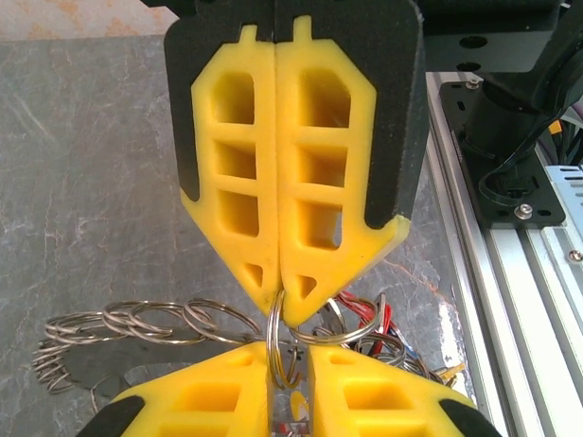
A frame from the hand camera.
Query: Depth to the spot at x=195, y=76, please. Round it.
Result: ~3 inches
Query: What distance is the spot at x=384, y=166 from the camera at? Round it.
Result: ~3 inches
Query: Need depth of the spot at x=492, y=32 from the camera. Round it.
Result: ~4 inches
